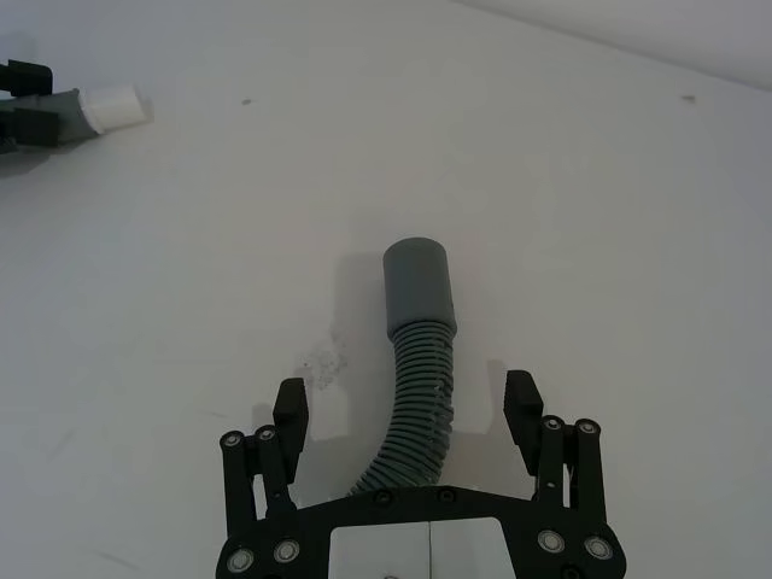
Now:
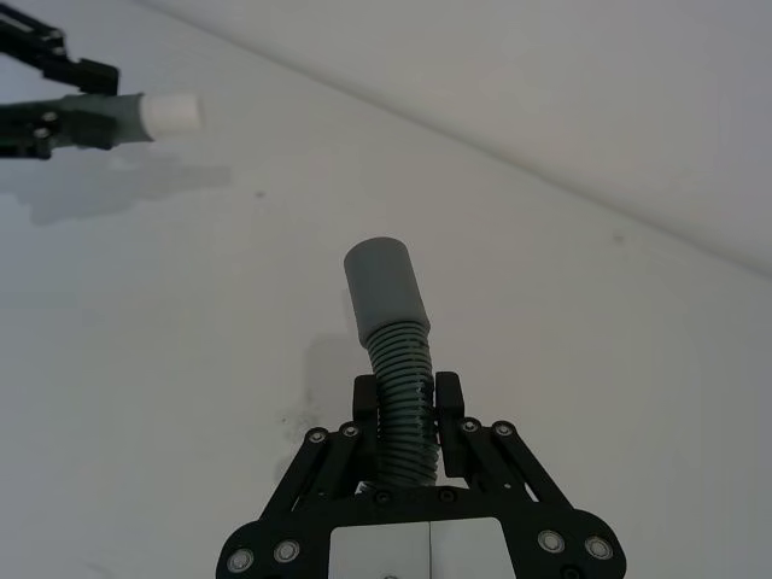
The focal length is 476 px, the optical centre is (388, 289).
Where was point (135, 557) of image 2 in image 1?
[159, 534]
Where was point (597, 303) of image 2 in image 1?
[668, 183]
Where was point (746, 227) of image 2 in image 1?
out of view
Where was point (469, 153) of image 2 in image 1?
[491, 21]
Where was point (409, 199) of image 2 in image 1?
[424, 86]
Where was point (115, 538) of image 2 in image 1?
[134, 515]
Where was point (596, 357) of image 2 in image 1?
[673, 249]
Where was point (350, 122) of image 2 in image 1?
[341, 4]
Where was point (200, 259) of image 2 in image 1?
[186, 190]
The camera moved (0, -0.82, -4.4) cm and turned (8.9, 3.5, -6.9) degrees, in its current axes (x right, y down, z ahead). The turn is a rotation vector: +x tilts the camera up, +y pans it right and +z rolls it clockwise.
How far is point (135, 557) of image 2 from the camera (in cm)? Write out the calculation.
In image 1: (159, 534)
Lens distortion: small
With the camera's turn undone = (159, 534) rotated by (-8.9, -3.5, 6.9) degrees = (60, 611)
Shift in x = 60 - 135 = -75 px
Pixels from centre = 60 - 388 = -328 px
Depth = (focal length * move right - pixels from centre * move ahead) / shift = (476 * 0 - (-328) * (-4.4)) / (-75) = (0 - 1443.2) / (-75) = -1443.2 / (-75) = 19.2 cm
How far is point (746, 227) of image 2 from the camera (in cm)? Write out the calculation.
In image 1: out of view, so can't triangulate
Depth by eye: about 36.1 cm
